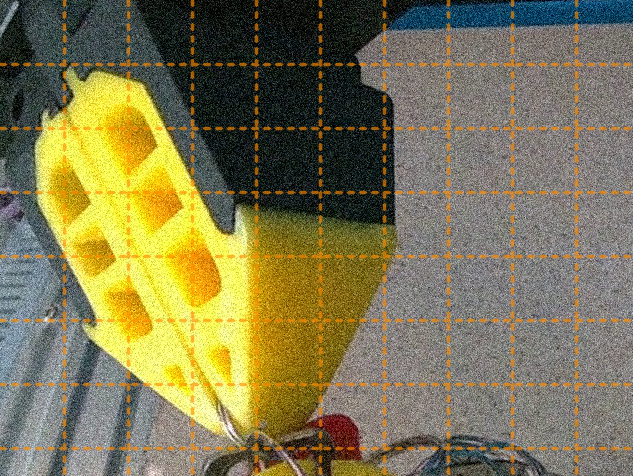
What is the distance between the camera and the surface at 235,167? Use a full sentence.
The surface at 235,167 appears at a camera distance of 3.5 inches.
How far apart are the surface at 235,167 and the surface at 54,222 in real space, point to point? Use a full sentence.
The estimated distance from the surface at 54,222 to the surface at 235,167 is 1.8 inches.
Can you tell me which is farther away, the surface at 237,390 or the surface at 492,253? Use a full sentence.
Depth comparison of the surface at 237,390 and the surface at 492,253: the farther is the surface at 492,253.
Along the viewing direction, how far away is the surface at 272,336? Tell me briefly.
The surface at 272,336 sits 3.7 inches from the camera.
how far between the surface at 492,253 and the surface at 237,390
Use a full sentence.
The vector from the surface at 492,253 to the surface at 237,390 has a length of 13.4 inches.
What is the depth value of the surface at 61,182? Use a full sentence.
The surface at 61,182 appears at a camera distance of 4.4 inches.
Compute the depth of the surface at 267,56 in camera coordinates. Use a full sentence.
The distance from the camera to the surface at 267,56 is 4.0 inches.
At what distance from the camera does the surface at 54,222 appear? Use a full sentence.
The surface at 54,222 has a depth from the camera of 4.5 inches.
